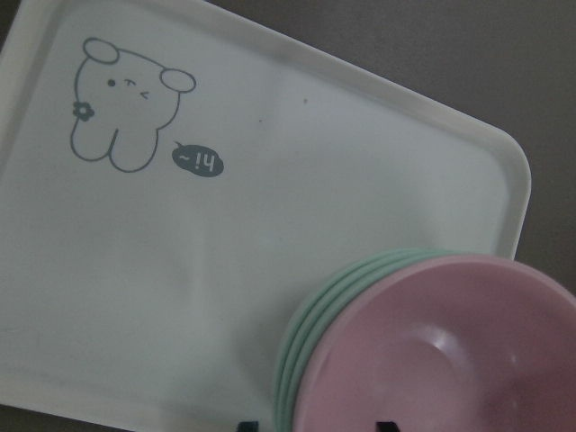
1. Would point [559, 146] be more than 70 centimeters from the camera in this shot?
no
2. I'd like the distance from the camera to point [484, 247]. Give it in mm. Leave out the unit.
273
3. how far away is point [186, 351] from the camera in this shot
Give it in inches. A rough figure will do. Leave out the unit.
9
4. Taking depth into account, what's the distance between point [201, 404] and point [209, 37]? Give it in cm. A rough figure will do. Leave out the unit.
20
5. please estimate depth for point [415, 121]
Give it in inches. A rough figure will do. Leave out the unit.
10
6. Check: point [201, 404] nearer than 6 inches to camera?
no
